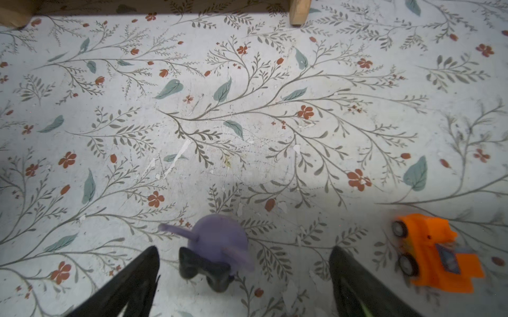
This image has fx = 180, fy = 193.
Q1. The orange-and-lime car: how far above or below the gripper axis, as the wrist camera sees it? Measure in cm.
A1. Down: 2.1 centimeters

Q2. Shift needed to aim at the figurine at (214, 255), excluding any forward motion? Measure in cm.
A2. Left: 1.5 centimeters, down: 0.1 centimeters

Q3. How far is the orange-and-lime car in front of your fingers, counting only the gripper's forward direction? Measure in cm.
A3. 0.7 centimeters

